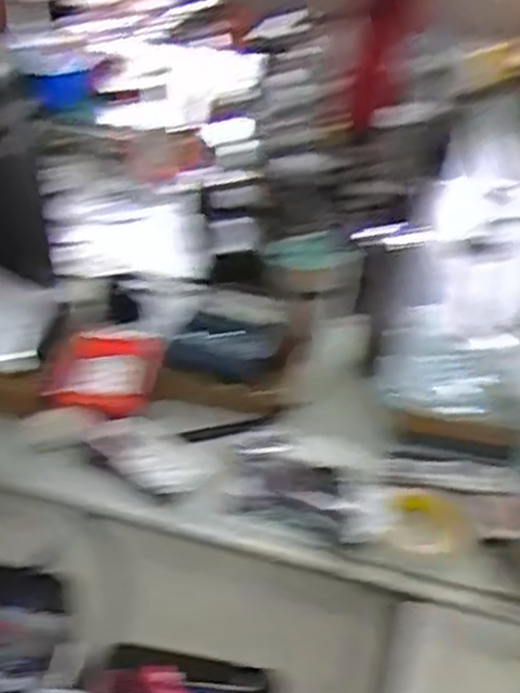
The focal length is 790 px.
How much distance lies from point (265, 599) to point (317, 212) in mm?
724

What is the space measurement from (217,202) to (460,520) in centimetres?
76.9

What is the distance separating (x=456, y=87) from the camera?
151.5cm

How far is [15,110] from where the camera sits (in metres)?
1.05

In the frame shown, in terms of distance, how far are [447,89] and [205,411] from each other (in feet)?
2.56

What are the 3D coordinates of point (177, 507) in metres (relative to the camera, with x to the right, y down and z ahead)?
(-0.098, 0.193, 0.907)

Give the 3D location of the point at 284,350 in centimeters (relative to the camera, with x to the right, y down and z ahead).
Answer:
(3.1, 1.4, 113.3)

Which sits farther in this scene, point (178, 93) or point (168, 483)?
point (178, 93)

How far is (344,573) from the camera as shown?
859 mm

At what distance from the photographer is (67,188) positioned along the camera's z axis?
5.824 ft

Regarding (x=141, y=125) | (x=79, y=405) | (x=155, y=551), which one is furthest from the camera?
(x=141, y=125)

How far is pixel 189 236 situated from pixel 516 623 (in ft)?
2.79

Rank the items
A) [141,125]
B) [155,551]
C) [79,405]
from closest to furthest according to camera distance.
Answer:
[155,551] < [79,405] < [141,125]

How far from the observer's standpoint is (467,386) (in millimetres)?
1050

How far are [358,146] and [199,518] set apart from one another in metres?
0.64

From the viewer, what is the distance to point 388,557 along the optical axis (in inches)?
34.36

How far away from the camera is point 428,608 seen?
833mm

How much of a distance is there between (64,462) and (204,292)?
1.486ft

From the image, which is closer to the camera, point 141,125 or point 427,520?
point 427,520

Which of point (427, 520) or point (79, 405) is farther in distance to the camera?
point (79, 405)

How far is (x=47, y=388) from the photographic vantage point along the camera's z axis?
1.04m

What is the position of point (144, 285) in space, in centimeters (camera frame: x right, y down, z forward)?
(-19.4, -9.0, 131.9)

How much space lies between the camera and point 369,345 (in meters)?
1.22
